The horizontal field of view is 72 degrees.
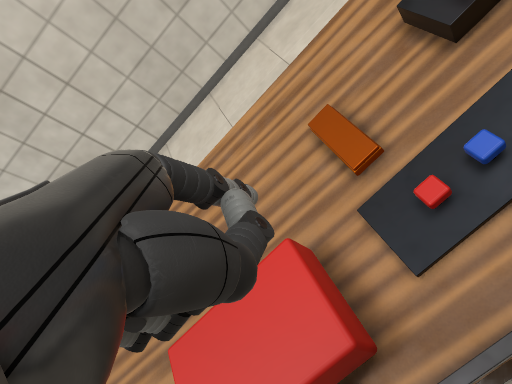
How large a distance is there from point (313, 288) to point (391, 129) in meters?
0.351

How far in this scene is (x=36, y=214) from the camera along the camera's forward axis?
6.3 centimetres

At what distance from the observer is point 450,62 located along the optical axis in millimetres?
669

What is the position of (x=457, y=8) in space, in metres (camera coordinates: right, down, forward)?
(0.368, -0.335, 0.647)

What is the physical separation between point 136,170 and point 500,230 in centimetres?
56.7

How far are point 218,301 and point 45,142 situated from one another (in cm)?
318.7

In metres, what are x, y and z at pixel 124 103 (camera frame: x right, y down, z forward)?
(-1.056, -0.711, 2.841)

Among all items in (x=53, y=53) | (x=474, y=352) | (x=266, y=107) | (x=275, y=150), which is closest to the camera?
(x=474, y=352)

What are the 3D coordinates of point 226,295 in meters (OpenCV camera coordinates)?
(-0.008, 0.028, 0.097)

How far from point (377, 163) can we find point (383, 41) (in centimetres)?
31.2

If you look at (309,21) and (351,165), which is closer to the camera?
(351,165)

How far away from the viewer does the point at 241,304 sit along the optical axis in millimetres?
638

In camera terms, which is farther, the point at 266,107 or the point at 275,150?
the point at 266,107

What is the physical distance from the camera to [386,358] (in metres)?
0.537

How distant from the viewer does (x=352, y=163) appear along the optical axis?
0.684 metres

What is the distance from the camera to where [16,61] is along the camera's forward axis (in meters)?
2.389

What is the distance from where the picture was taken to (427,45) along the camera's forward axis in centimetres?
71.7

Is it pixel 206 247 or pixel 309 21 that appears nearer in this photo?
pixel 206 247

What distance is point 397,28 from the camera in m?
0.787

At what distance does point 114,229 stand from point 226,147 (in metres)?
0.954

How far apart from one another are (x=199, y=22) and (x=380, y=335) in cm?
268.4

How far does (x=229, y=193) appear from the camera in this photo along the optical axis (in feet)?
0.478

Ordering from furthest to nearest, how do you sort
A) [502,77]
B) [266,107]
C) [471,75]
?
[266,107] → [471,75] → [502,77]
